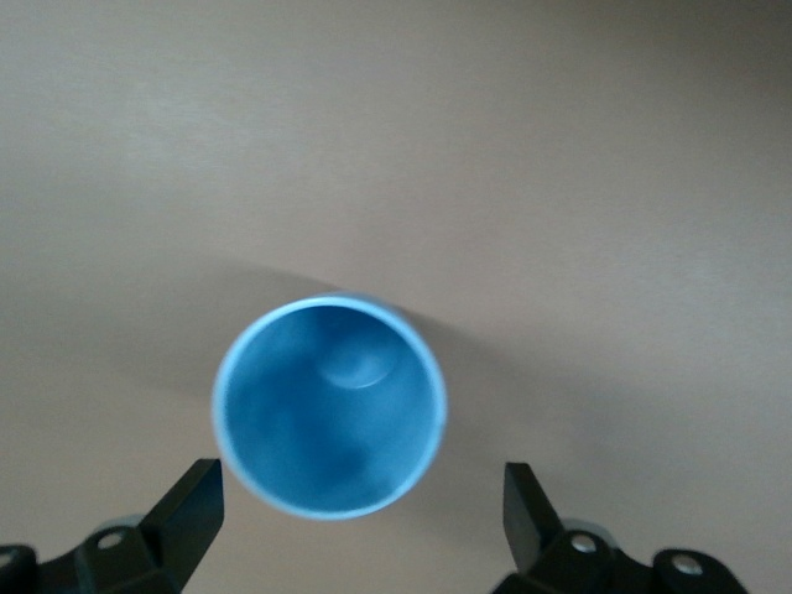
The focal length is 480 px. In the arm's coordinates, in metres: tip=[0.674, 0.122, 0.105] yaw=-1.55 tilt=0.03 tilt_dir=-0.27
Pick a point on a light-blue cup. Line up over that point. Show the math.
Light-blue cup: pixel (328, 407)
Spot straight below the gripper: (375, 400)
Offset right in the picture ≈ -0.024 m
Offset up in the picture ≈ -0.002 m
Picture right, in the arm's axes = (cos(yaw), sin(yaw)) = (cos(-1.55), sin(-1.55)) = (0.021, -1.000)
Picture up, in the arm's axes = (-sin(yaw), cos(yaw)) = (1.000, 0.021)
Move = offset right × picture right + offset up × picture up = -0.024 × (0.021, -1.000) + (-0.002) × (1.000, 0.021) = (-0.003, 0.024) m
Target = tip + move = (0.674, 0.122) + (-0.003, 0.024) = (0.671, 0.146) m
Distance to move = √((-0.003)² + 0.024²) = 0.024 m
Lined up before the move (within 0.02 m)? 0.024 ≥ 0.02, so no
